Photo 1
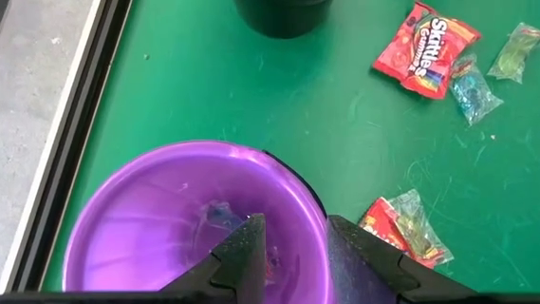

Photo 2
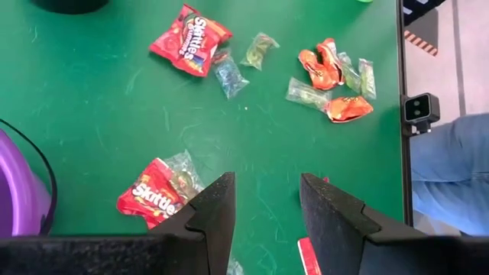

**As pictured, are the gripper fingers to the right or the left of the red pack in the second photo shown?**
right

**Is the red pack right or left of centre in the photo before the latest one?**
right

